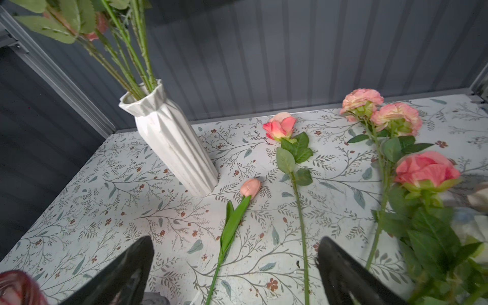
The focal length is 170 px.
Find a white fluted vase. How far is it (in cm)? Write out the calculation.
Position in the image: (171, 147)
Opposite edges: (154, 152), (192, 127)
Apparent size = √((192 − 154)² + (152 − 127)²) = 45 px
Actual size ≈ 7.6 cm
Depth = focal length × actual size / apparent size = 170 × 7.6 / 45 = 28.7 cm
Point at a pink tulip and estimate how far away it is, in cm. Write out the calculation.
Position in the image: (249, 187)
Opposite edges: (245, 196), (257, 179)
Apparent size = √((257 − 245)² + (196 − 179)²) = 21 px
Actual size ≈ 4.1 cm
Depth = focal length × actual size / apparent size = 170 × 4.1 / 21 = 33.2 cm
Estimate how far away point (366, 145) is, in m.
0.366
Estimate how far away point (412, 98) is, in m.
0.415
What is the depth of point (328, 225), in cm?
29.1
